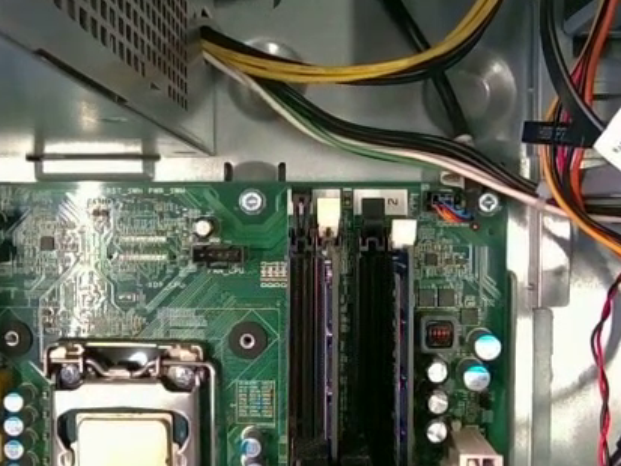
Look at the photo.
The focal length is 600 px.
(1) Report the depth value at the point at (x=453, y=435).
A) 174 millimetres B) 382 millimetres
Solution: A
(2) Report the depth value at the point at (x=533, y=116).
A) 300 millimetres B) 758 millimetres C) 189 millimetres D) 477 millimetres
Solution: C
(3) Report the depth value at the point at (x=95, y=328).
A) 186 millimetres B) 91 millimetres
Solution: A
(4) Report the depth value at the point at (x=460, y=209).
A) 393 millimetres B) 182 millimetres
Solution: B
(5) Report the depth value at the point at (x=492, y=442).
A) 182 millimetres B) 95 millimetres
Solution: A
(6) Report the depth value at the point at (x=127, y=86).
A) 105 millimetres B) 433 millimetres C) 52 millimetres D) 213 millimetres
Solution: A
